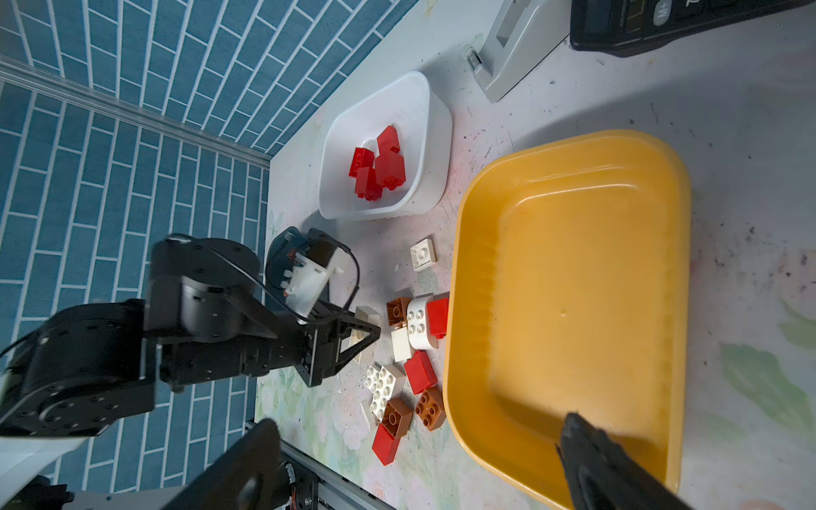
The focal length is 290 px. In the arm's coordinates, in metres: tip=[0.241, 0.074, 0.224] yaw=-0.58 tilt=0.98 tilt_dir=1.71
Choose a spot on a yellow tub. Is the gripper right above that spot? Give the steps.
Yellow tub: pixel (570, 282)
Where the gripper would land: (587, 369)
Offset right in the picture ≈ -0.006 m
Offset up in the picture ≈ 0.070 m
Picture right, in the arm's axes = (cos(yaw), sin(yaw)) = (cos(-0.58), sin(-0.58)) = (0.836, -0.548)
Picture up, in the arm's axes = (-sin(yaw), cos(yaw)) = (0.548, 0.836)
Move = offset right × picture right + offset up × picture up = -0.006 × (0.836, -0.548) + 0.070 × (0.548, 0.836) = (0.033, 0.062) m
Goal = tip + move = (0.241, 0.074) + (0.033, 0.062) = (0.274, 0.136) m
Distance to move = √(0.033² + 0.062²) = 0.070 m
Lined up (within 0.02 m)? 0.070 ≥ 0.02, so no
